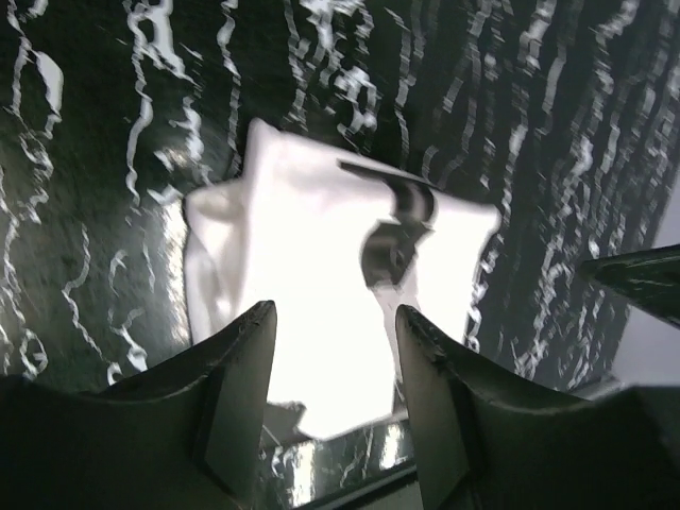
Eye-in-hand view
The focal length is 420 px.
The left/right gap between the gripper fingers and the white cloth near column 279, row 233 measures 36 millimeters left.
